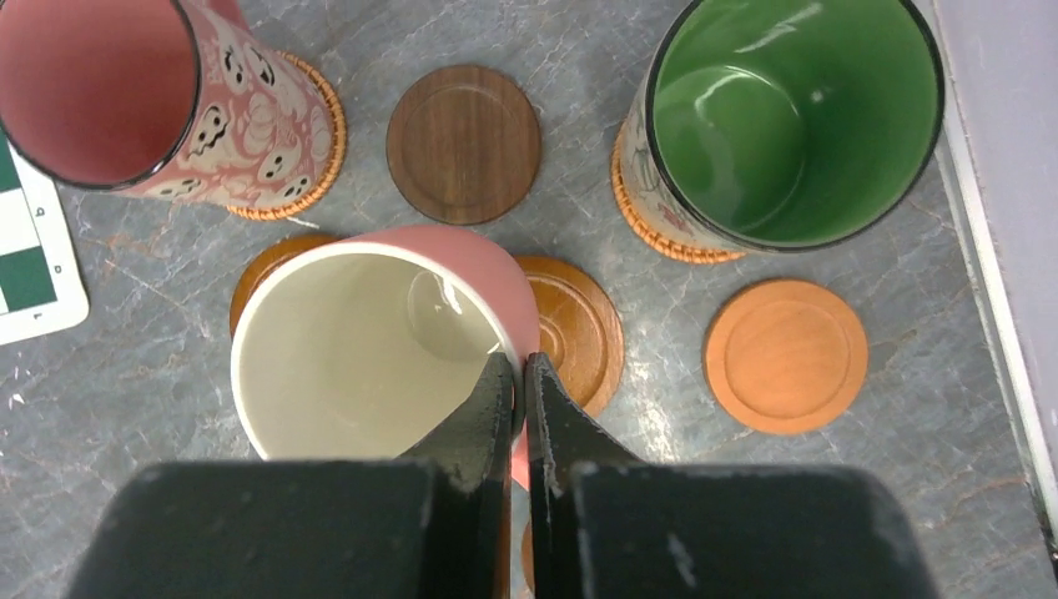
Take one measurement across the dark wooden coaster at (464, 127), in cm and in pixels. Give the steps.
Actual span ≈ 8.8 cm
Opposite edges: (387, 144), (540, 144)
Span in the image = 540 - 387 = 153 px
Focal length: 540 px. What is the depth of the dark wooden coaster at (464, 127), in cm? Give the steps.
Distance = focal length · actual span / span in the image = 540 · 8.8 / 153 = 31.1 cm
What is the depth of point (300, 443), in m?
0.159
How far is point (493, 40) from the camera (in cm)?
30.5
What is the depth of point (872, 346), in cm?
30.6
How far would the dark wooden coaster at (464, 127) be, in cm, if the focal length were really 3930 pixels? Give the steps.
Distance = focal length · actual span / span in the image = 3930 · 8.8 / 153 = 226.0 cm
